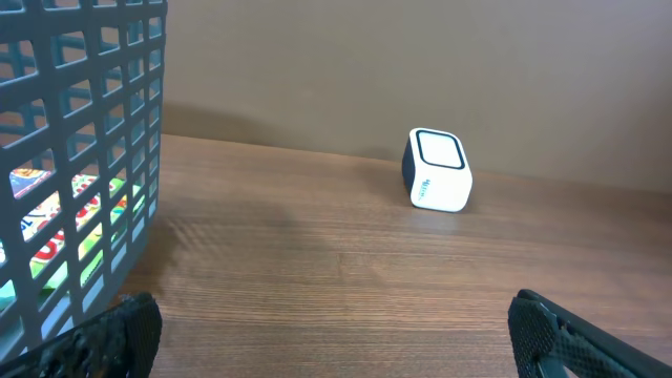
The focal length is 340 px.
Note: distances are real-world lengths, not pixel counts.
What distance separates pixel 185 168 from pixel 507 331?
45.1 cm

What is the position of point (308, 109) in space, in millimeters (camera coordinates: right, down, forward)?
(-51, -141, 598)

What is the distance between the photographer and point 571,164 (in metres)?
0.719

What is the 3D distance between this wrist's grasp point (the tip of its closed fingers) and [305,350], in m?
0.207

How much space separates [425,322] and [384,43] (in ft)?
1.413

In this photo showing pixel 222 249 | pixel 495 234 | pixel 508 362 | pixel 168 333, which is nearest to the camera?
pixel 168 333

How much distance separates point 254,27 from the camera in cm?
51.9

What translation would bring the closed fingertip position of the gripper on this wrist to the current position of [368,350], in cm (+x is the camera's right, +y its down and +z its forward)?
(2.7, 10.2, 19.2)

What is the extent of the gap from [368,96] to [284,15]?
18.7 cm

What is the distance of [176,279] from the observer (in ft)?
1.033

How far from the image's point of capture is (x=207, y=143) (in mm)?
574

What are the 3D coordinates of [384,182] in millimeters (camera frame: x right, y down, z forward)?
(79, -13, 570)

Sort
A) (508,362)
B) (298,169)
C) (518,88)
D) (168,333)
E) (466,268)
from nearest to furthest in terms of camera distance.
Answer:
(168,333), (508,362), (466,268), (298,169), (518,88)

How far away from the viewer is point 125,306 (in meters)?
0.080

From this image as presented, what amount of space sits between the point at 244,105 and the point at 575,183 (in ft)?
2.322

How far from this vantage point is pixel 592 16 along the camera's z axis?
0.563 metres

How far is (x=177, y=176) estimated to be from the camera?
46.8 cm

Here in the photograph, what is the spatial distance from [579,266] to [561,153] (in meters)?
0.335

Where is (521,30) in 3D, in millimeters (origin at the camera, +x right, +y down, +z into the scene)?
(307, -266, 564)

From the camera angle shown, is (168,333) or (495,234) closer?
(168,333)

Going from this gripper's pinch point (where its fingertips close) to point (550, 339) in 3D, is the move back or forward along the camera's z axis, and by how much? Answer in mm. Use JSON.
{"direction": "back", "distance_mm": 19}

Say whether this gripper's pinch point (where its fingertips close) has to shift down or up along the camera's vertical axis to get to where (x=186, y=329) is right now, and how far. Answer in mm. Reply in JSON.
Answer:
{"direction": "down", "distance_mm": 79}

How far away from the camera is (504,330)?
1.093 feet

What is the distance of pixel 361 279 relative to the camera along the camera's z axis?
360 mm

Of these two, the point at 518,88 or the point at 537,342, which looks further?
the point at 518,88

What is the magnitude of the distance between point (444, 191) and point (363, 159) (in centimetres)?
18.3
